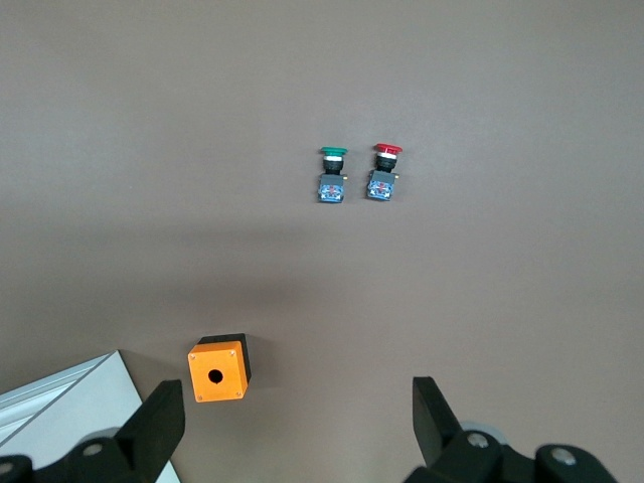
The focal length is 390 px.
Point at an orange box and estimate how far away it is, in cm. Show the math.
Position in the image: (217, 361)
Edge pixels: (216, 336), (222, 399)
Size in pixels = sqrt((222 - 216)^2 + (399 - 336)^2) = 63 px
Physical size ≈ 9.5 cm
Distance = focal length * physical size / size in pixels = 390 * 9.5 / 63 = 58.8 cm
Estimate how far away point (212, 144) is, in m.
0.577
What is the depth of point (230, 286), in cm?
61.1
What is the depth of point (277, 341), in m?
0.625
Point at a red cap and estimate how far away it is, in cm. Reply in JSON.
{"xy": [385, 148], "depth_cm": 54.8}
